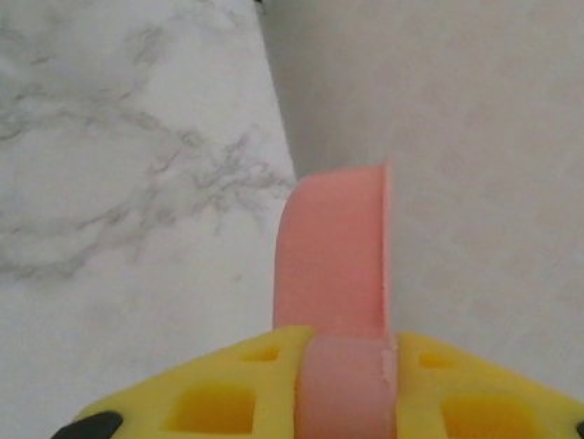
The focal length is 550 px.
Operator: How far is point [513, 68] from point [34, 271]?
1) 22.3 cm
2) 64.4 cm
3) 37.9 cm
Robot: 3
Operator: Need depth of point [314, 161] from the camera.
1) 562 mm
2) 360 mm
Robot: 1
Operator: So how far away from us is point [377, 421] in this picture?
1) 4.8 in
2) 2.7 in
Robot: 2
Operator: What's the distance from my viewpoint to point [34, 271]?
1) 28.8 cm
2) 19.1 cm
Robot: 1
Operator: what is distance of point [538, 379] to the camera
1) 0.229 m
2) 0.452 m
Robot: 2
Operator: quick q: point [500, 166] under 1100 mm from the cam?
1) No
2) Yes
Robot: 2
